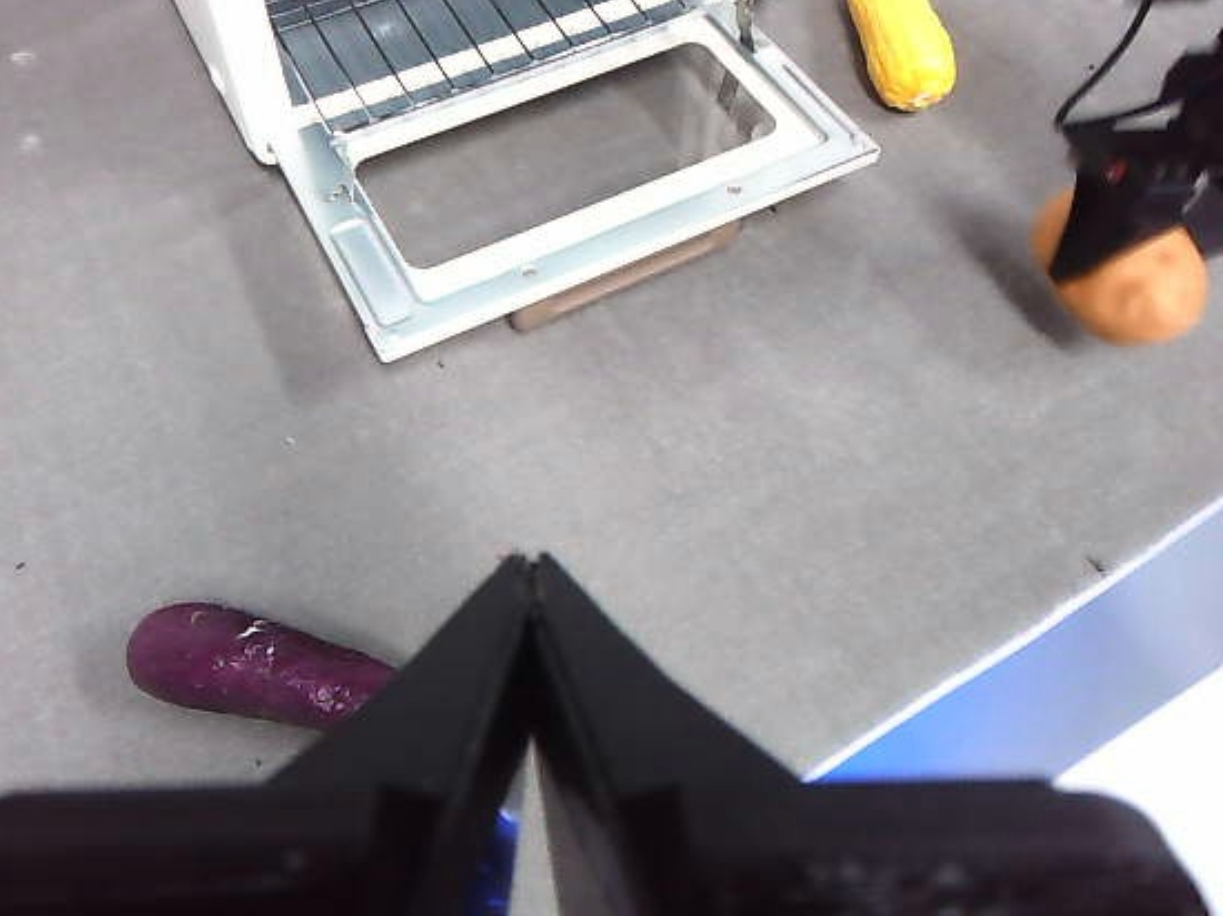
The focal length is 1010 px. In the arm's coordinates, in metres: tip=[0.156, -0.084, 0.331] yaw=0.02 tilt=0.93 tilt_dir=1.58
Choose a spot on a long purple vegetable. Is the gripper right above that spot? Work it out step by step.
Long purple vegetable: at (243, 663)
Spot straight below the gripper: (530, 914)
Offset right in the picture ≈ -0.113 m
Offset up in the picture ≈ 0.085 m
Picture right, in the arm's axes = (cos(yaw), sin(yaw)) = (cos(0.02), sin(0.02)) = (1.000, 0.020)
Picture up, in the arm's axes = (-sin(yaw), cos(yaw)) = (-0.020, 1.000)
Move = offset right * picture right + offset up * picture up = -0.113 * (1.000, 0.020) + 0.085 * (-0.020, 1.000) = (-0.115, 0.083) m
Goal = tip + move = (0.156, -0.084) + (-0.115, 0.083) = (0.041, -0.001) m
Length of the move = sqrt((-0.115)^2 + 0.083^2) = 0.142 m
Lined up (within 0.02 m)? 0.142 >= 0.02, so no
